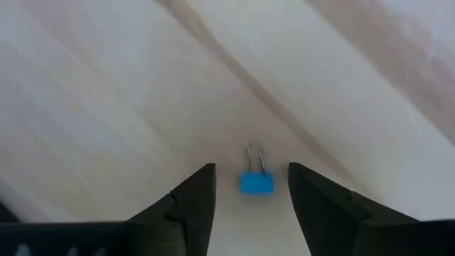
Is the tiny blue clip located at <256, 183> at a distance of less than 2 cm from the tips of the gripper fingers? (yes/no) yes
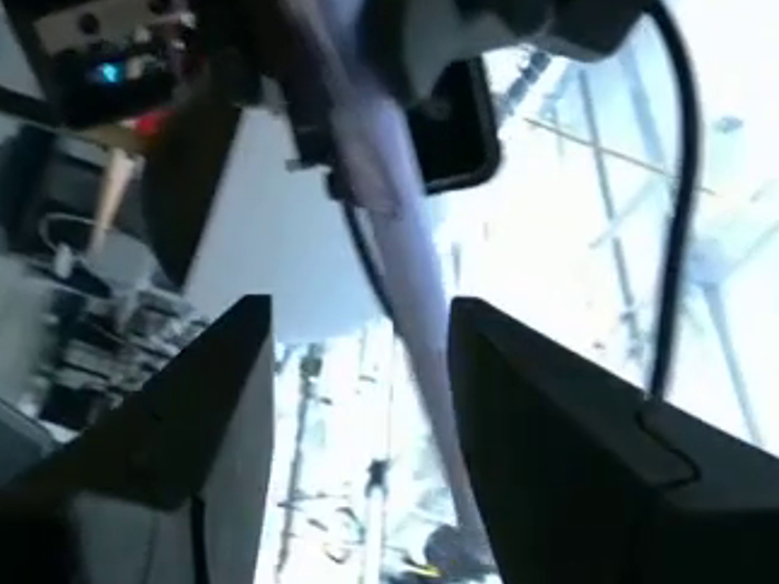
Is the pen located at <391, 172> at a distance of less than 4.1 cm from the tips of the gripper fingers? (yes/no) yes
